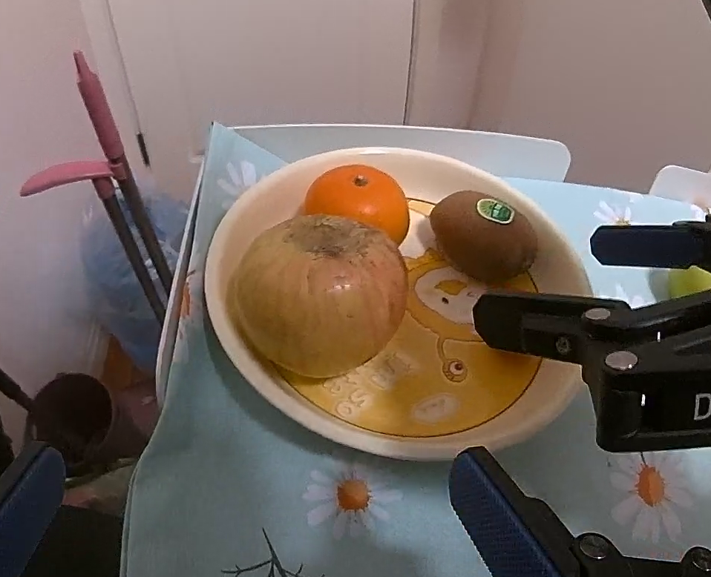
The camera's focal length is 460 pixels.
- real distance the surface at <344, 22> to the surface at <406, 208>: 97 centimeters.
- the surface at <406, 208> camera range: 25 centimeters.
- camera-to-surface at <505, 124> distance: 103 centimeters.
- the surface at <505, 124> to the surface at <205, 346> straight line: 104 centimeters.
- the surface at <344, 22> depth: 100 centimeters.
